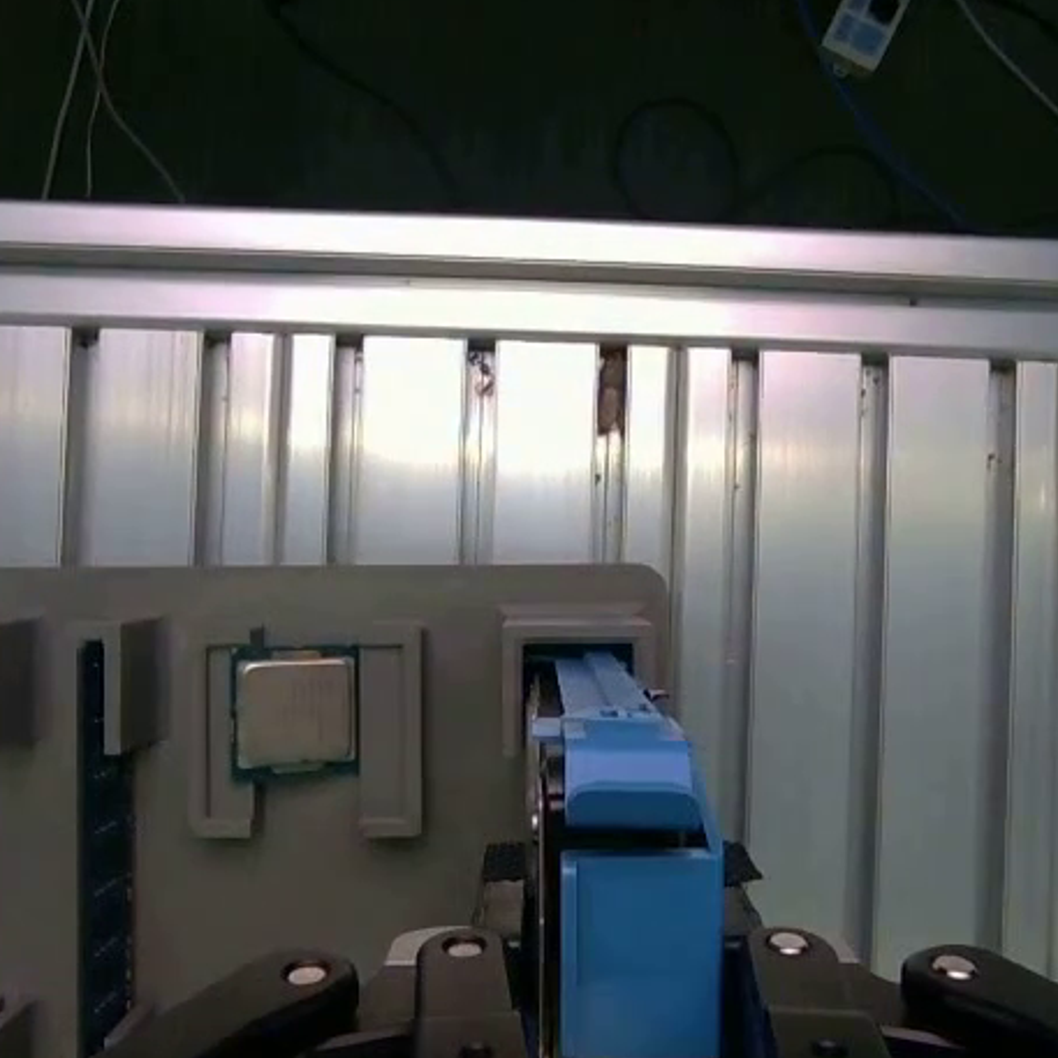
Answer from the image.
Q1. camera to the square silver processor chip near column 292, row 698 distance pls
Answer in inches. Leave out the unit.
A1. 10.1

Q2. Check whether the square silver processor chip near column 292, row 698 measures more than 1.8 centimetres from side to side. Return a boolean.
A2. true

